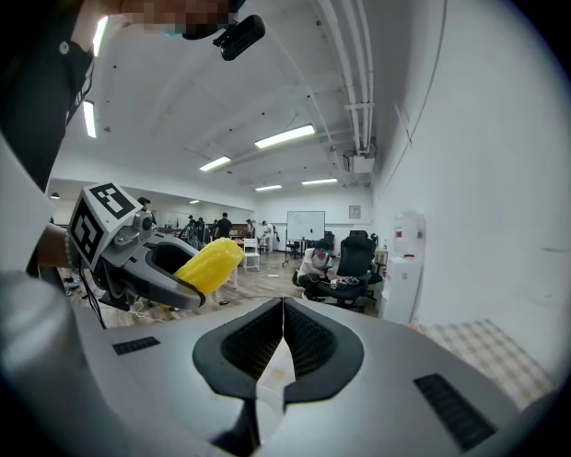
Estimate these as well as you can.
(1) How far does the cob near 210,265 lie from the point of view of this shot in meters?
Solution: About 0.14 metres.
(2) Estimate the distance between the camera and point 297,197. Use meters.
Solution: About 5.05 metres.
(3) how far point 206,150 from the cob near 210,265
Use meters.
Solution: About 5.02 metres.
(4) Give me the depth of point 310,164. Use meters.
Solution: About 4.28 metres.
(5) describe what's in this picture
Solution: A fisheye gripper view of a large white room with long ceiling lights, where another gripper on the left holds a yellow object and people and office chairs are in the background.
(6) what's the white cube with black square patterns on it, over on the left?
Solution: It's a fiducial marker cube mounted on another gripper.
